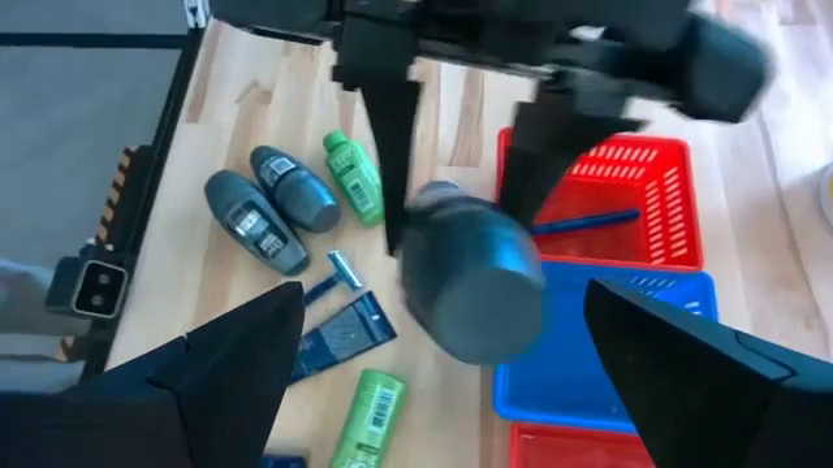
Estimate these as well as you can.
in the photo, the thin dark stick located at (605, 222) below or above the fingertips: Above.
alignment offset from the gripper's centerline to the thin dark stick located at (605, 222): 15.7 cm right and 6.6 cm down.
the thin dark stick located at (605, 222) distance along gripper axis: 25.6 cm.
